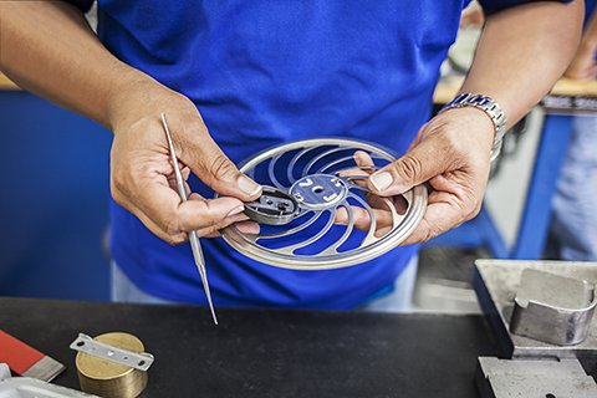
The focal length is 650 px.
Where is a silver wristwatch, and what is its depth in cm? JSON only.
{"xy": [488, 110], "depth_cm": 53.0}
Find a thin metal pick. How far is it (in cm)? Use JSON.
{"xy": [192, 234], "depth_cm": 43.9}
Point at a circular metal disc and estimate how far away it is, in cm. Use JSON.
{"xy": [319, 203], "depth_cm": 48.3}
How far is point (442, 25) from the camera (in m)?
0.53
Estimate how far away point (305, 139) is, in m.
0.54
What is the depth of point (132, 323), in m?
0.49
